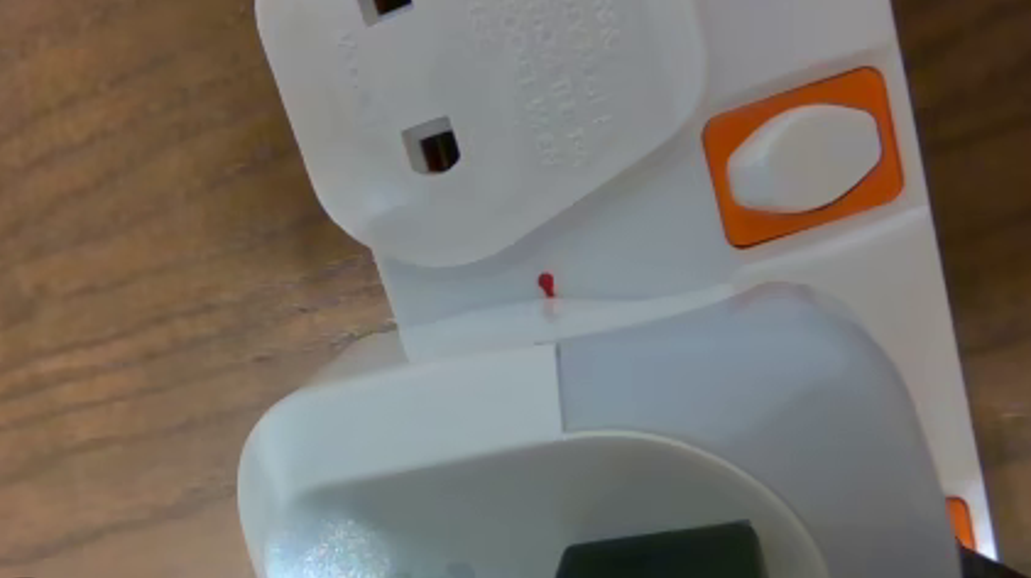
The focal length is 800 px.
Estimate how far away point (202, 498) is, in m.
0.15
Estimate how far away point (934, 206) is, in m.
0.11
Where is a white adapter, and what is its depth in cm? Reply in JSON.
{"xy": [591, 67], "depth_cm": 8.8}
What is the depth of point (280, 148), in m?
0.13
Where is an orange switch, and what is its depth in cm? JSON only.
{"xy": [782, 126], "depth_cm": 8.8}
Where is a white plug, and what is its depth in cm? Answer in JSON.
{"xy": [481, 37], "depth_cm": 9.0}
